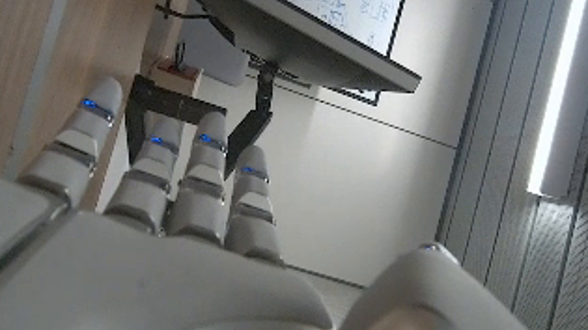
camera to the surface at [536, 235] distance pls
1.85 m.

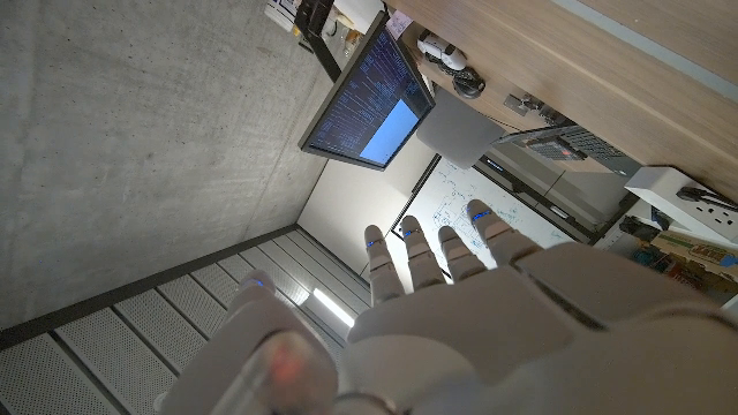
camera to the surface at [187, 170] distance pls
1.27 m.

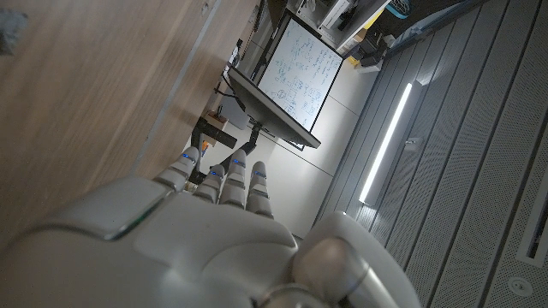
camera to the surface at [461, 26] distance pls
1.79 m.

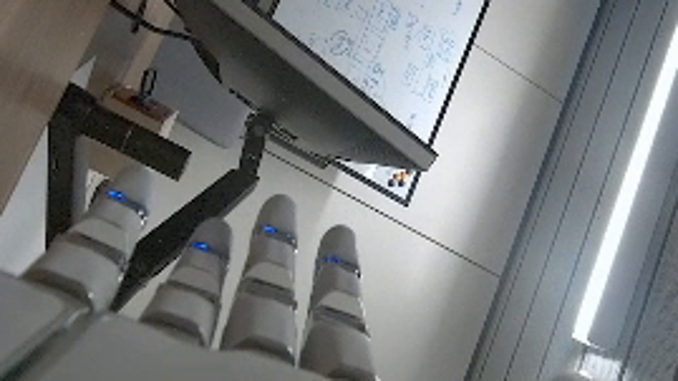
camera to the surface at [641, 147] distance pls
1.90 m.

